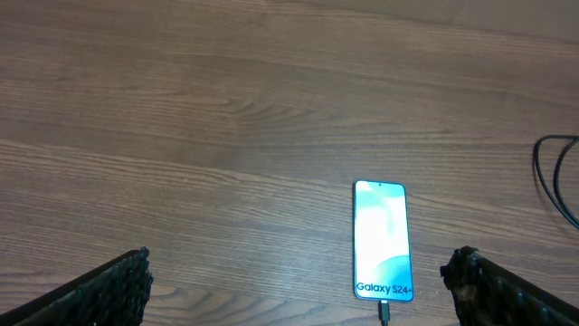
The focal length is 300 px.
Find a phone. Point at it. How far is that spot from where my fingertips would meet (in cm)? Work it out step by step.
Where the fingertips would meet: at (287, 267), depth ≈ 9.5 cm
Phone: at (383, 263), depth ≈ 38.3 cm
Forward = object depth − fingertip depth = 38.3 − 9.5 = 28.8 cm
Right of the fingertips ≈ 12.2 cm
Down from the fingertips ≈ 9.7 cm
Total distance = √(forward² + right² + down²) = √(28.8² + 12.2² + 9.7²) = 32.7 cm
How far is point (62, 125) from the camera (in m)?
0.432
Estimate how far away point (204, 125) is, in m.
0.451
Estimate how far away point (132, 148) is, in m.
0.426
